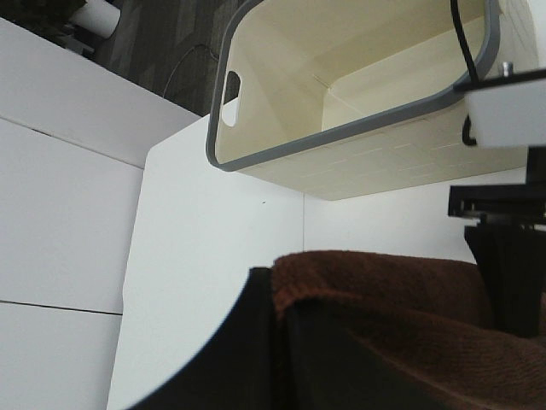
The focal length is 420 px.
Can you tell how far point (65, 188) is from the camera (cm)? 106.0 cm.
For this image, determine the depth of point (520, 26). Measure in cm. 41.7 cm.
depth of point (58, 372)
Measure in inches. 36.8 in.
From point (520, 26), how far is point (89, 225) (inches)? 39.4 in.
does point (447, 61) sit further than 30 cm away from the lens Yep.
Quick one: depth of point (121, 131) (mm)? 1257 mm.
